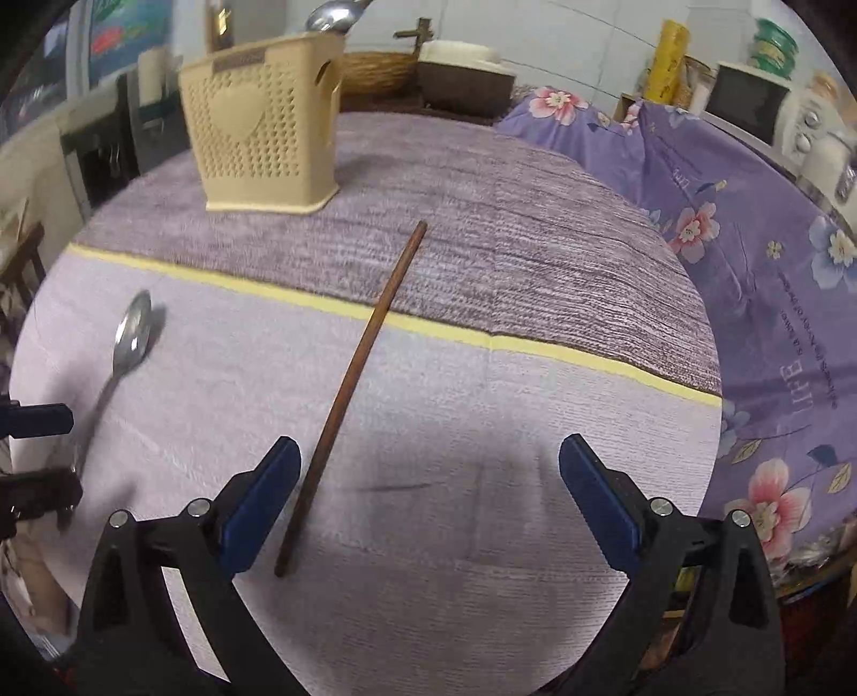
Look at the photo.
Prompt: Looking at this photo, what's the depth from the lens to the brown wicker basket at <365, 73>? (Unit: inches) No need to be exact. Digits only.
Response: 23

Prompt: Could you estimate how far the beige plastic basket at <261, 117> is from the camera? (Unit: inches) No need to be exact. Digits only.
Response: 7

